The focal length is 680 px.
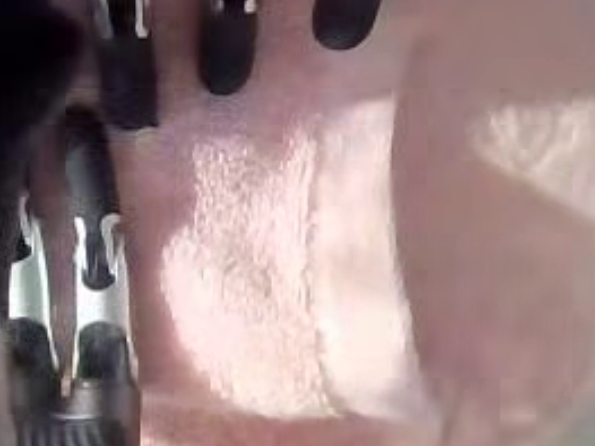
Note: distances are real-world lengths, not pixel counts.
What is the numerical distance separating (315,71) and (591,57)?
3.64 inches

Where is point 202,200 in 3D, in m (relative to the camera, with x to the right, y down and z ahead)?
(-0.023, -0.006, 0.170)

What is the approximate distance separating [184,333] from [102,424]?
0.053m

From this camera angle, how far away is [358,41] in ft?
0.571

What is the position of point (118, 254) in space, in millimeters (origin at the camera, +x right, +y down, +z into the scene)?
(-42, 7, 158)

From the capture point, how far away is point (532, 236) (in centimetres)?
23.4

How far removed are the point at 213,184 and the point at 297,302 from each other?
3.9 cm

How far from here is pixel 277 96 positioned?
171mm

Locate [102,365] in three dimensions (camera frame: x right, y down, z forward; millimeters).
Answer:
(-40, 30, 139)

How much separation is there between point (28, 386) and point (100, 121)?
2.51 inches

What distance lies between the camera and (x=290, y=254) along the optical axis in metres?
0.181

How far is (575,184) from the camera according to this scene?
23.7 centimetres

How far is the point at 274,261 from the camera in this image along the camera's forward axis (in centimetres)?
18.0

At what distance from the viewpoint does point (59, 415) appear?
0.401 ft

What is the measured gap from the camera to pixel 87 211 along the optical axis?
15.4 cm

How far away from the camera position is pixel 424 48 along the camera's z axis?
0.634 ft

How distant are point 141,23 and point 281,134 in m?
0.049

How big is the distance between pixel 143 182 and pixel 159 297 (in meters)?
0.030
